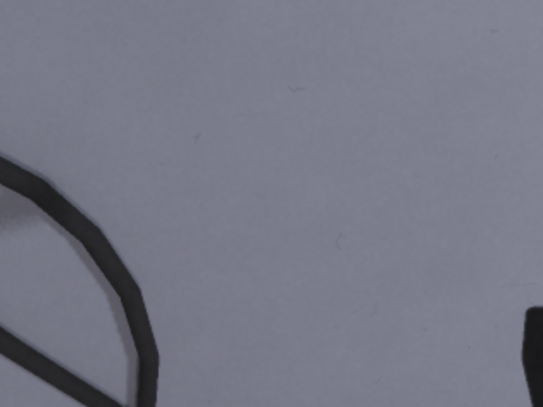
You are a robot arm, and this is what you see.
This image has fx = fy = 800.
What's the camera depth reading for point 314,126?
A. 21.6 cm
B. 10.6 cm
A. 21.6 cm
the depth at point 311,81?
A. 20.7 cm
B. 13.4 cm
A. 20.7 cm
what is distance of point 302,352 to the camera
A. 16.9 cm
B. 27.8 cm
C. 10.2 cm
B. 27.8 cm
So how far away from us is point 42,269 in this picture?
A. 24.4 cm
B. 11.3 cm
A. 24.4 cm
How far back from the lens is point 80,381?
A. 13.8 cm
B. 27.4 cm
B. 27.4 cm
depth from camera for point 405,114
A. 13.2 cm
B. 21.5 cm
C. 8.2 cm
B. 21.5 cm
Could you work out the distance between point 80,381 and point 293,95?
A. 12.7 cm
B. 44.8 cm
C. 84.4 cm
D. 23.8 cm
A. 12.7 cm
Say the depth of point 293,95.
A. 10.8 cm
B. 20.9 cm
B. 20.9 cm
